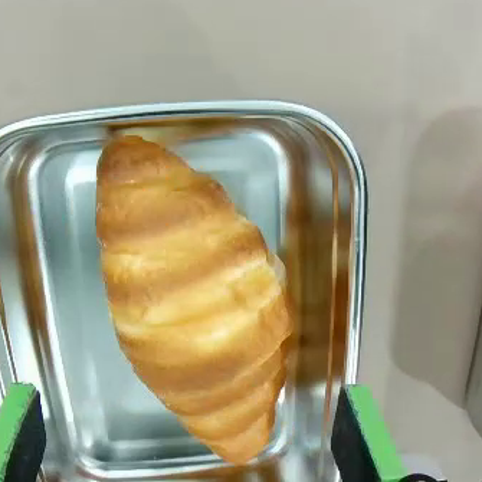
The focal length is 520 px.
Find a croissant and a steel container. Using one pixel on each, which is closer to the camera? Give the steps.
Croissant: pixel (192, 297), depth ~ 17.2 cm
Steel container: pixel (161, 111), depth ~ 14.7 cm
Comparison: 14.7 < 17.2
Closer: steel container
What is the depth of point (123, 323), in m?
0.178
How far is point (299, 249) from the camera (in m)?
0.209
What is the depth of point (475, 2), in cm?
19.2
